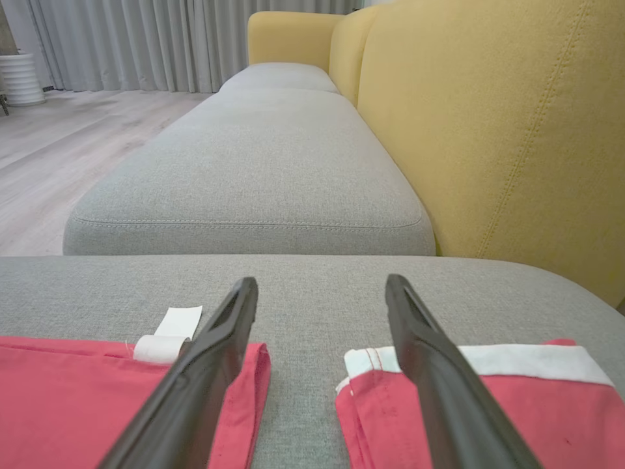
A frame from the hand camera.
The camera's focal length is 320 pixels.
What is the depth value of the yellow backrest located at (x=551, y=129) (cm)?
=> approx. 35.3 centimeters
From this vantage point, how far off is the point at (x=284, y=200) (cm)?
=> approx. 46.5 centimeters
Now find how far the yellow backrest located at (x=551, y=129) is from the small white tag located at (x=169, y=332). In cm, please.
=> approx. 42.8 centimeters
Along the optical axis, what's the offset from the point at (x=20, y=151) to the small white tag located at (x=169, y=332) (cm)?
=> approx. -144.0 centimeters
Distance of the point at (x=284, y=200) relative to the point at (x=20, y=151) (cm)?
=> approx. 192.3 centimeters
